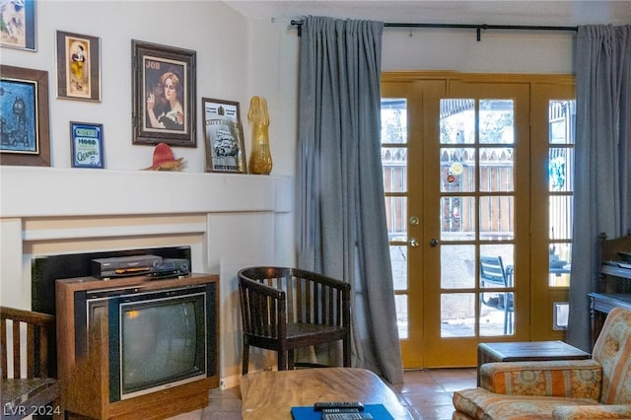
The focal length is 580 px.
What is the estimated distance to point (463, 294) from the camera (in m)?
4.12

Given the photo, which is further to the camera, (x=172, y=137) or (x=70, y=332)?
(x=172, y=137)

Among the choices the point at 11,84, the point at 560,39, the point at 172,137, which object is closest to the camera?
the point at 11,84

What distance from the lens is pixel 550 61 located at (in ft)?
13.6

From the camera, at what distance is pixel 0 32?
2854 mm

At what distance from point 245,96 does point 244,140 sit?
1.00 ft

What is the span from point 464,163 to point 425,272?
0.83 meters

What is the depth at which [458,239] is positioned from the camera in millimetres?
4105

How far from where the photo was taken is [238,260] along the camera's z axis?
145 inches

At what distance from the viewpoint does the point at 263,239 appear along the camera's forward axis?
3814mm

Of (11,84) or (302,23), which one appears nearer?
(11,84)

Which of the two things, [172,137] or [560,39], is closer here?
[172,137]

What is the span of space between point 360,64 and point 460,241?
1.42m

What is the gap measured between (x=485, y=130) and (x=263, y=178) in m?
1.63

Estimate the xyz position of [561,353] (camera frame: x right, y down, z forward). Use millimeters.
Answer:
(1118, 652, 2627)

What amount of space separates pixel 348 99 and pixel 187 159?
1128mm

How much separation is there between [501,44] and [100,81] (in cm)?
271

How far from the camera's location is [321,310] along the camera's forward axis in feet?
11.9

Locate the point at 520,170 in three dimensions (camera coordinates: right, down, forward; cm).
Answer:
(146, -29, 413)

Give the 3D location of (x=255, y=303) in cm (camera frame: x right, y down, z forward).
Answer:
(-34, 53, 326)

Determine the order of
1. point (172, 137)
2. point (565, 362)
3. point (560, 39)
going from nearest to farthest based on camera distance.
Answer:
point (565, 362), point (172, 137), point (560, 39)

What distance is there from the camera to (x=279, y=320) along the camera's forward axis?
10.3 ft

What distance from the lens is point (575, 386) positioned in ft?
7.80
